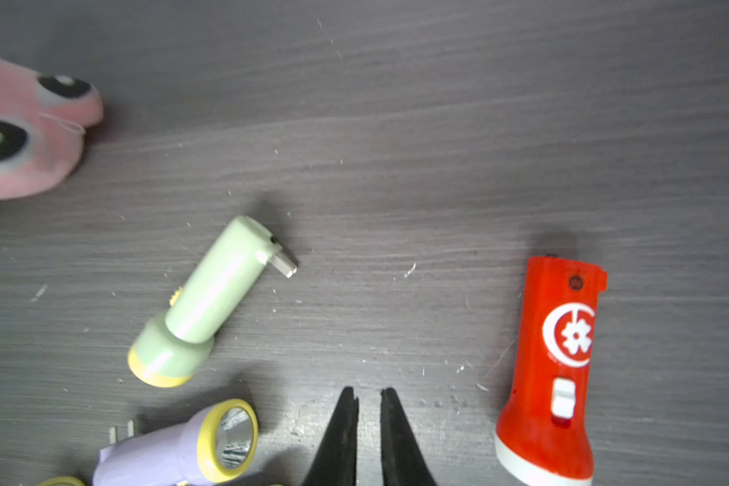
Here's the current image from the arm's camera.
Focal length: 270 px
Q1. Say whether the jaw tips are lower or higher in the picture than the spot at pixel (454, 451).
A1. Higher.

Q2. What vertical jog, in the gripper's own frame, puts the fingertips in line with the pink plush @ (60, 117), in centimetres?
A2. 7.7 cm up.

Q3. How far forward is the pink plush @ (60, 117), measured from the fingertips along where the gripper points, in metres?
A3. About 0.160 m.

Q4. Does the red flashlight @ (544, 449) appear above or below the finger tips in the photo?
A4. Below.

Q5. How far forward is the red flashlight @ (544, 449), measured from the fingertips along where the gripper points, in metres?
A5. About 0.020 m.

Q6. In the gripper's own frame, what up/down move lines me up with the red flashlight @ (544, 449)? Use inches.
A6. 2.5 in down.

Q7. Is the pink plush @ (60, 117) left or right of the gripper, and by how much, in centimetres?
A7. 24.0 cm left.

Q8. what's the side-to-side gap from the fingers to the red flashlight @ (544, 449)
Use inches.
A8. 3.5 in right.

